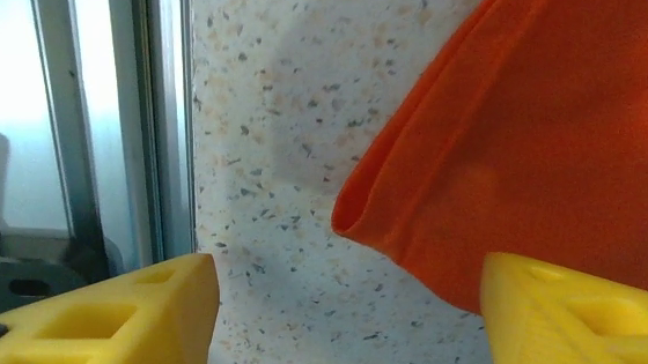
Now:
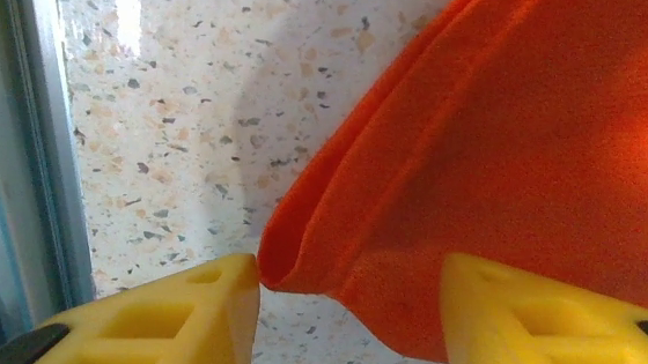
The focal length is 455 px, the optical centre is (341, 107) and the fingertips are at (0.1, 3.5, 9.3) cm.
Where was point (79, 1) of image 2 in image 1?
out of view
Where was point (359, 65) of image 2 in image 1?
[420, 36]
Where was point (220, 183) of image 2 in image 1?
[306, 143]
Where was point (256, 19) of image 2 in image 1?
[339, 1]
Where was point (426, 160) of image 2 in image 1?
[472, 129]
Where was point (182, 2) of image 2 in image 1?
out of view
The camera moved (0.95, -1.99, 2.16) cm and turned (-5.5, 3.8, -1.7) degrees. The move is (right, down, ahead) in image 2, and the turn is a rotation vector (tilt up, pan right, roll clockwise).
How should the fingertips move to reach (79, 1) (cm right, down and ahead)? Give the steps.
Match in image 1: out of view, so can't triangulate
Estimated depth ≈ 8.2 cm
Right of the camera = (x - centre x) × depth / focal length = (79 - 341) × 8.2 / 455 = -4.7 cm
Down from the camera = (y - centre y) × depth / focal length = (1 - 107) × 8.2 / 455 = -1.9 cm
Offset = (right, down, depth) - fingertips = (-4.7, -1.9, 8.2) - (0.1, 3.5, 9.3) = (-4.8, -5.4, -1.1) cm
Between the fingers? no
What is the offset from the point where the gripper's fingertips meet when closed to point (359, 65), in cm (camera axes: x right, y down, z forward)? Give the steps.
Match in image 1: (420, 36)
Lens distortion: small
Without the rotation = (420, 36) rotated by (5.5, -3.8, 1.7) degrees = (393, -7)
Parallax in y = -7 - 65 = -72 px
Pixels from centre = -7 - 107 = -114 px
Depth = (focal length × move down - pixels from centre × move ahead) / parallax = (455 × (-1.99) - (-114) × 2.16) / (-72) = (-905.45 - (-246.24)) / (-72) = -659.21 / (-72) = 9.2 cm
Right of the camera = (x - centre x) × depth / focal length = (359 - 341) × 9.2 / 455 = 0.4 cm
Down from the camera = (y - centre y) × depth / focal length = (65 - 107) × 9.2 / 455 = -0.8 cm
Offset = (right, down, depth) - fingertips = (0.4, -0.8, 9.2) - (0.1, 3.5, 9.3) = (0.3, -4.3, -0.1) cm
Between the fingers? no
